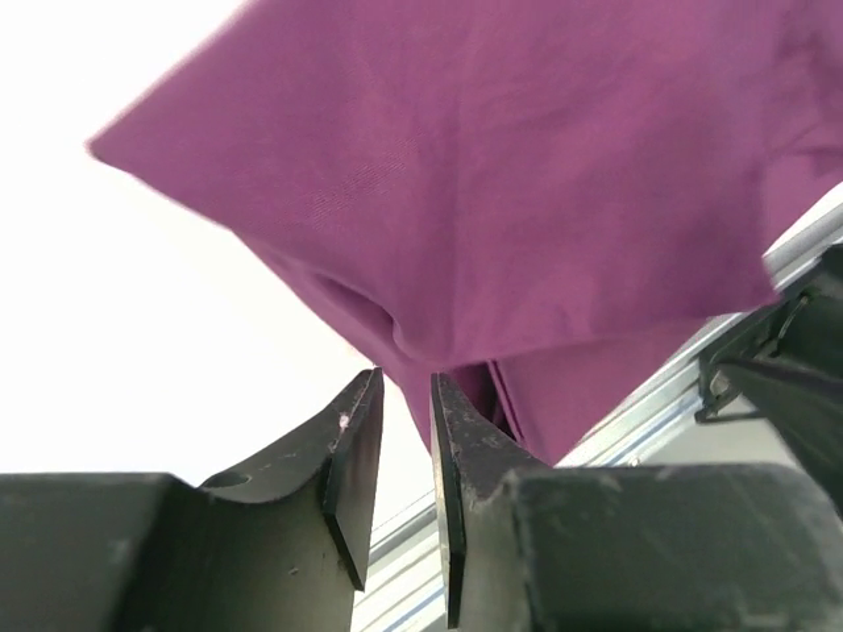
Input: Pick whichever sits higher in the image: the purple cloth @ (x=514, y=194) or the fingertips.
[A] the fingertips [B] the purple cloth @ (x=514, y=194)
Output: [B] the purple cloth @ (x=514, y=194)
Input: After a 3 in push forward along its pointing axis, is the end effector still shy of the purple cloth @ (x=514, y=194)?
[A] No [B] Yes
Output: [B] Yes
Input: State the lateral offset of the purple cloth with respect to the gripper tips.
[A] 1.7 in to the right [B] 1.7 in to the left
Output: [A] 1.7 in to the right
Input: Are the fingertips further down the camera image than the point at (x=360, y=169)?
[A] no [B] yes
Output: [B] yes
